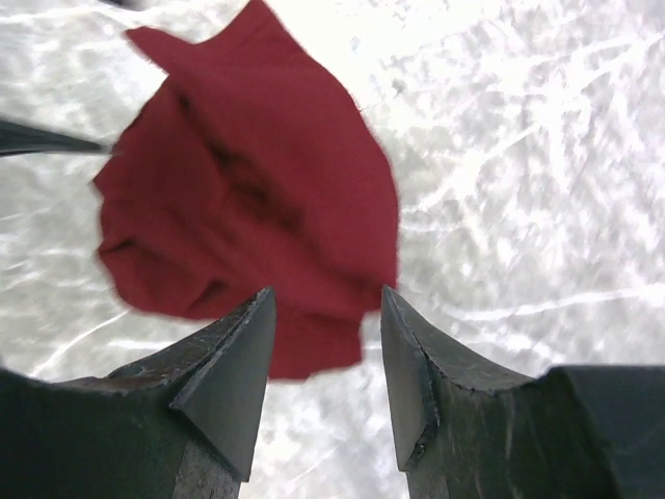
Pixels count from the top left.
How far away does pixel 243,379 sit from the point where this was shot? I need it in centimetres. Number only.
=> 10.3
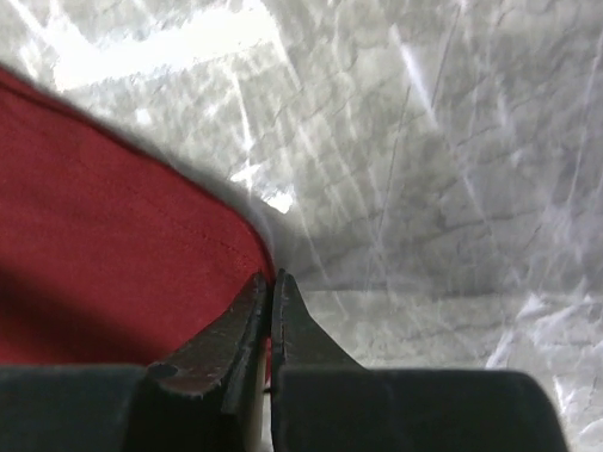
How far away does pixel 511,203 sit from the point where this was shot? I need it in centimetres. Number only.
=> 12.4
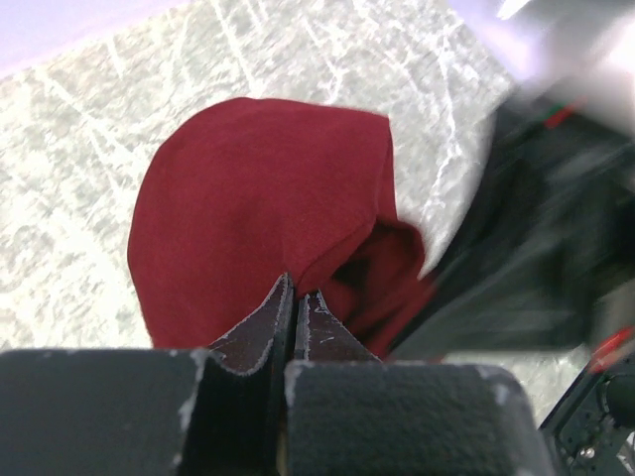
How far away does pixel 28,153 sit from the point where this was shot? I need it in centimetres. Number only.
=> 41.6
